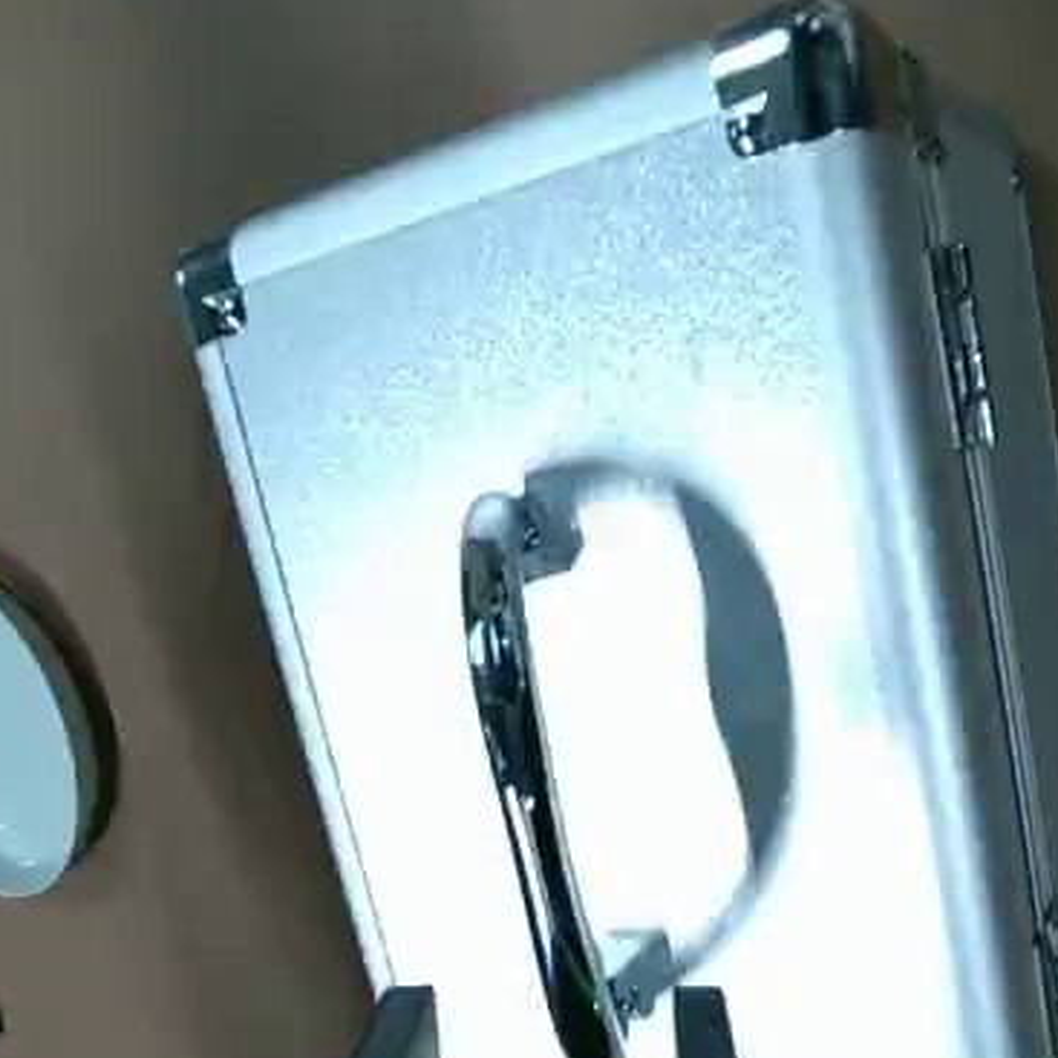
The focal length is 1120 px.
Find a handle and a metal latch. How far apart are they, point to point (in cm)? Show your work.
Handle: pixel (517, 540), depth ≈ 20.0 cm
Metal latch: pixel (952, 266), depth ≈ 19.9 cm
Gap in the image plane ≈ 9.2 cm
Depth gap = 20.0 - 19.9 = 0.1 cm
Total distance = √(gap in the image plane² + depth gap²) = √(9.2² + 0.1²) = 9.2 cm
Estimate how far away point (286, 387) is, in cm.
23.5
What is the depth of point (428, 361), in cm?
21.7
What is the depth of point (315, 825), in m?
0.498
